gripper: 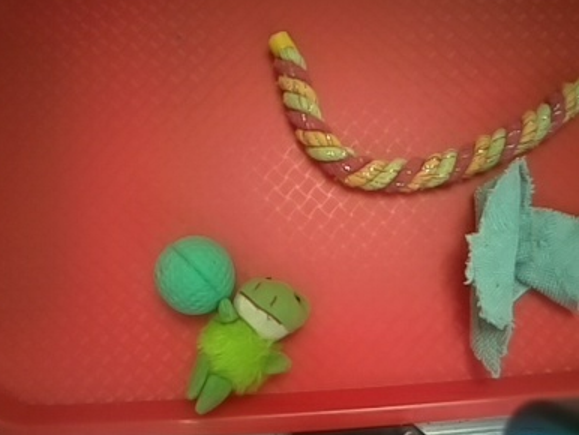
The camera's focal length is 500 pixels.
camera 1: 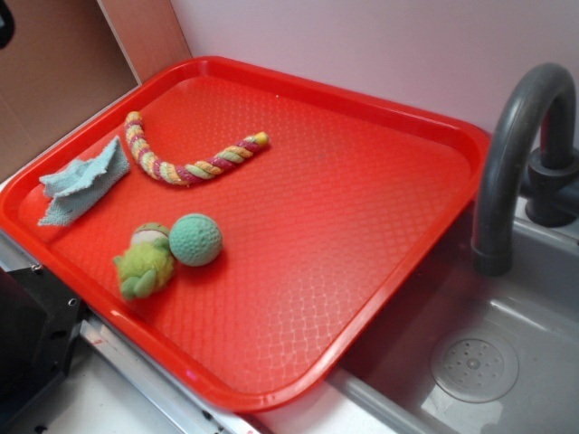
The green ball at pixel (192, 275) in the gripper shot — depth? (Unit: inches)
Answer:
9.3 in
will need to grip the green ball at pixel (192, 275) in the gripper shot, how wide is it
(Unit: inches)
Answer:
1.5 in
